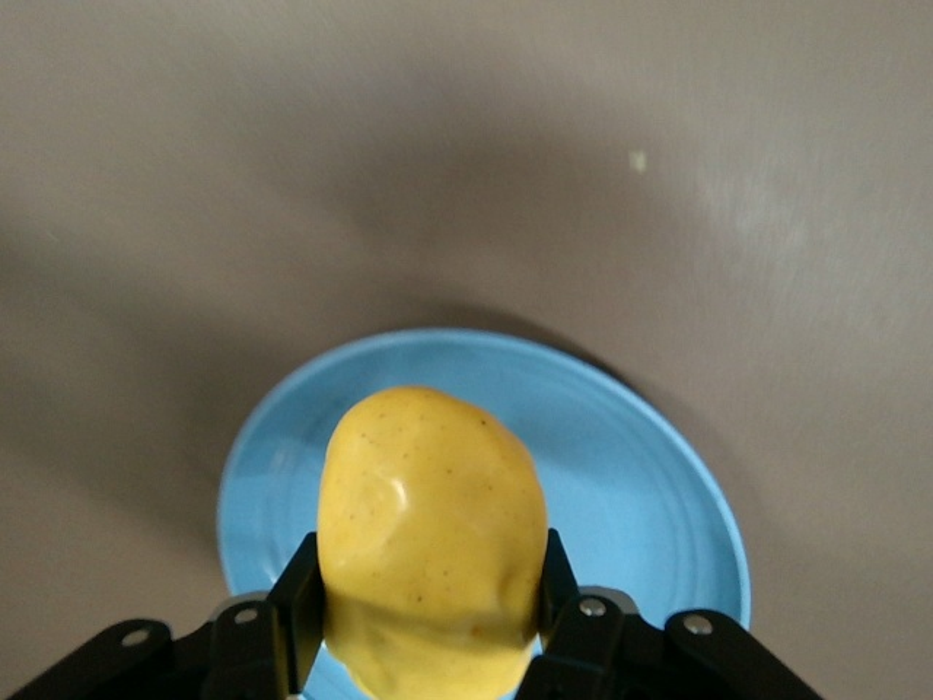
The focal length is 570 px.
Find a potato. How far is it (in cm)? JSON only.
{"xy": [430, 541], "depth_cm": 12.5}
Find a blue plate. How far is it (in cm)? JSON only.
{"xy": [642, 483], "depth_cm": 19.7}
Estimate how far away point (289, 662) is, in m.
0.12
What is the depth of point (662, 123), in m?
0.17
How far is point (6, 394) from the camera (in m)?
0.26
